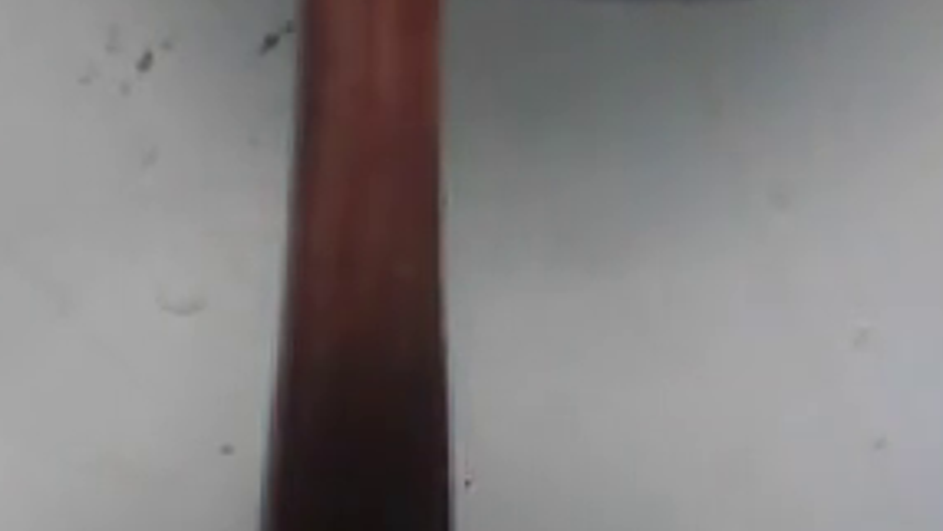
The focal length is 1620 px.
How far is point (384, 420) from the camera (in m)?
0.106
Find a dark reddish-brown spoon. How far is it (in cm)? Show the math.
Pixel: (354, 384)
Opposite edges: (272, 424), (447, 428)
Span in pixels = sqrt((447 - 272)^2 + (428 - 424)^2) = 175 px
Real span ≈ 1.2 cm
Distance from the camera = focal length * real span / span in pixels = 1620 * 1.2 / 175 = 11.1 cm
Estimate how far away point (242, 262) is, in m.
0.184
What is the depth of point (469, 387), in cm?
21.0
